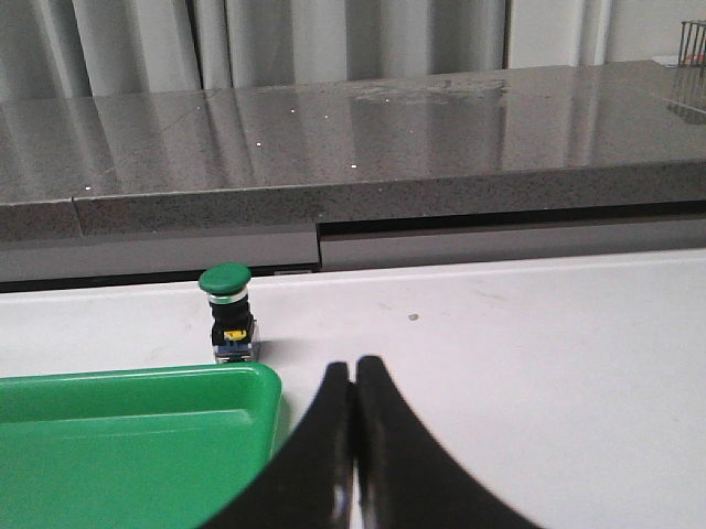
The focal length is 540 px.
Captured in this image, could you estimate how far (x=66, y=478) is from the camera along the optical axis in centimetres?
33.8

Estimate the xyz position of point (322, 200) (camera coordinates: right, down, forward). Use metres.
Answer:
(-0.026, -0.050, 0.519)

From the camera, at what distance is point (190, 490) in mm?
324

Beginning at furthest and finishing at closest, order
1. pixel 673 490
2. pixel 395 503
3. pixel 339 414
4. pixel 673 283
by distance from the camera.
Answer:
pixel 673 283, pixel 673 490, pixel 339 414, pixel 395 503

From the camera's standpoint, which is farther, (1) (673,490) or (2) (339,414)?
(1) (673,490)

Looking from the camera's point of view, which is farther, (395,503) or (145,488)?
(145,488)

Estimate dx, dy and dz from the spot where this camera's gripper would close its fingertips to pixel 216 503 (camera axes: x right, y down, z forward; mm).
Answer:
(-79, 113, 199)

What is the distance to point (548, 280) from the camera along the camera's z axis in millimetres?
524

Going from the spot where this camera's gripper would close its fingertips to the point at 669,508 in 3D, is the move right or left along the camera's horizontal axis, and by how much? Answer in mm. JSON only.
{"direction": "right", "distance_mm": 171}

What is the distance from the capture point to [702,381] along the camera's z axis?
0.387 metres

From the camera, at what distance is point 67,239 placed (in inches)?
21.38

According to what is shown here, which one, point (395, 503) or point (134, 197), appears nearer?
point (395, 503)

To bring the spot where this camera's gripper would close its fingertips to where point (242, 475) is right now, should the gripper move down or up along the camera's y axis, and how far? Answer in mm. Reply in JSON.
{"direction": "down", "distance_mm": 104}

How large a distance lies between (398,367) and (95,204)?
0.323 metres

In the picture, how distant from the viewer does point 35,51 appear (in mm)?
1069

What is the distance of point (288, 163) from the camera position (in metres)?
0.585

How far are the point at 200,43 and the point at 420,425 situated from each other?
1084 millimetres

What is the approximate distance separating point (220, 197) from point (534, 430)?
0.336m

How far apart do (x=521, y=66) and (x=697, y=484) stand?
0.932m

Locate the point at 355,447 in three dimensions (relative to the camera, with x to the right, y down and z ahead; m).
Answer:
(0.001, 0.032, 0.088)

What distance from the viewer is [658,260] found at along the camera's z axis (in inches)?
21.60

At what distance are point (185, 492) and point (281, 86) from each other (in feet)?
2.838

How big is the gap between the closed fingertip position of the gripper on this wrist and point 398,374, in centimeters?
30.1

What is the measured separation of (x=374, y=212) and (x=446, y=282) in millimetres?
98

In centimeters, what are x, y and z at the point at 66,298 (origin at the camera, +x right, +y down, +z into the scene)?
(-28.2, 4.6, 54.6)

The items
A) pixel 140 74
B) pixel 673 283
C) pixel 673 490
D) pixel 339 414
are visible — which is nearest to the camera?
pixel 339 414

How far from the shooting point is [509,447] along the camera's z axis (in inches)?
13.46
